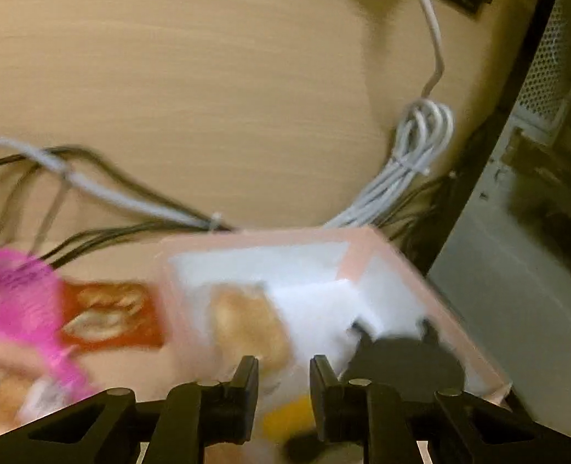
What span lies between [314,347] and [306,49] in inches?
9.78

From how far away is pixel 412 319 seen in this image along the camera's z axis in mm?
301

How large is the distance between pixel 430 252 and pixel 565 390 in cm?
19.1

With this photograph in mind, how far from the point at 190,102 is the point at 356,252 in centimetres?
19.8

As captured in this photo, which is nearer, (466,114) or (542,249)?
(542,249)

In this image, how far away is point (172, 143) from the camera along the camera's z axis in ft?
1.120

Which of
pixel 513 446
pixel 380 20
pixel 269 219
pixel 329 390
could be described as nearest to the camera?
pixel 513 446

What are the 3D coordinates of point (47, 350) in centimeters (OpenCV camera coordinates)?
(-14.6, 7.0, 21.4)

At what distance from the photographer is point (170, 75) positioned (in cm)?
30.7

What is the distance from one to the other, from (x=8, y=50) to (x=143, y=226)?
7.82 inches

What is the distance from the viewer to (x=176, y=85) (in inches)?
12.37

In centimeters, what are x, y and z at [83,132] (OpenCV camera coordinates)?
(-16.5, -8.5, 30.3)

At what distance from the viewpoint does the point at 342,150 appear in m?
0.408

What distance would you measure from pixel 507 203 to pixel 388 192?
119 mm

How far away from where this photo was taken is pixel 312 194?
42.5cm

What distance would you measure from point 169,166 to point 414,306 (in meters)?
0.237

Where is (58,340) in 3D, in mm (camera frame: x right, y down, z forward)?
(-144, 66, 226)

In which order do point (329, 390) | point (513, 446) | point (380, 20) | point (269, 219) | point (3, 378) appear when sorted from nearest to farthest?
point (513, 446) → point (329, 390) → point (3, 378) → point (380, 20) → point (269, 219)

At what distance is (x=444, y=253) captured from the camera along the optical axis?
1.216 ft

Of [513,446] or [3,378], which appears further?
[3,378]

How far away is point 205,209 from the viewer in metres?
0.388

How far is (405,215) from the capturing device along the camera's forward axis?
1.419ft

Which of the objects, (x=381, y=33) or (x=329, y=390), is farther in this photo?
(x=381, y=33)
